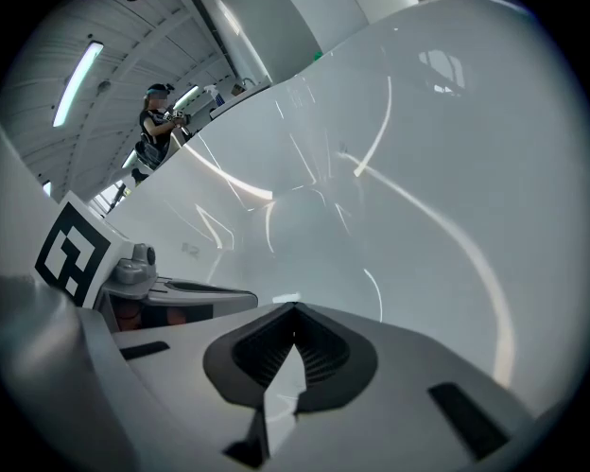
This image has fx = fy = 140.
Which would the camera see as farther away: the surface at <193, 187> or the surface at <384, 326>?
the surface at <193, 187>

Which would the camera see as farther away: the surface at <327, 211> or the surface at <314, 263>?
the surface at <327, 211>

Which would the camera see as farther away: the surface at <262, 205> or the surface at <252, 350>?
the surface at <262, 205>

